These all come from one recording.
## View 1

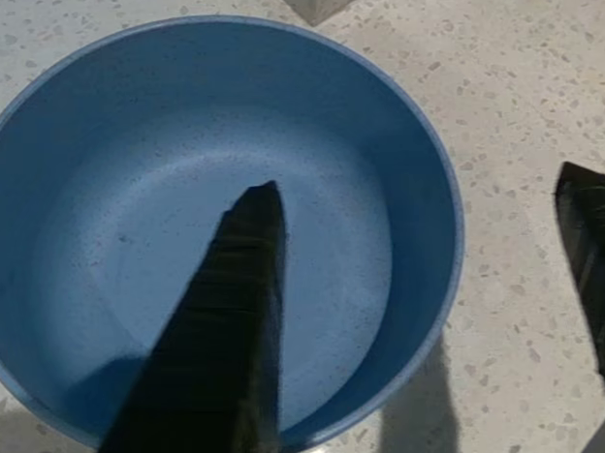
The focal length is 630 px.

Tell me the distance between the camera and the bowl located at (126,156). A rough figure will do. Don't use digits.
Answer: twenty-two centimetres
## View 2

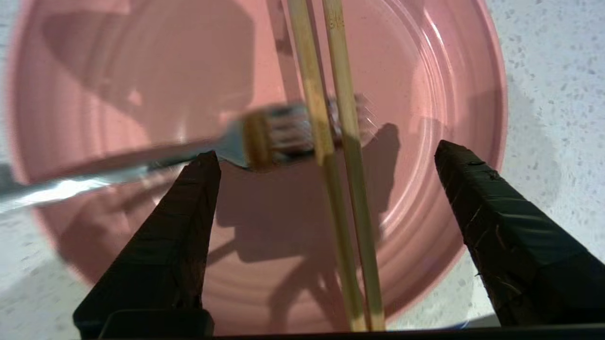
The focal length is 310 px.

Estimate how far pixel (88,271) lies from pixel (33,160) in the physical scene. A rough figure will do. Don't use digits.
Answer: six centimetres
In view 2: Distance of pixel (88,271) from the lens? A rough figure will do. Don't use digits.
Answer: sixteen centimetres
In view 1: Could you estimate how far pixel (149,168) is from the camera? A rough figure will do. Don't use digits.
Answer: twenty-two centimetres
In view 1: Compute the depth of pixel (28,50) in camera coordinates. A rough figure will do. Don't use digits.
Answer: twenty-five centimetres
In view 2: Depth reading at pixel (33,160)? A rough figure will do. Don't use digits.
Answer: fifteen centimetres
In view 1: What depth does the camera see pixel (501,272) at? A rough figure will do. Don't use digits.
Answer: twenty-three centimetres
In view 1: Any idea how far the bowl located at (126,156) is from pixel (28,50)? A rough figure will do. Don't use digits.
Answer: seven centimetres
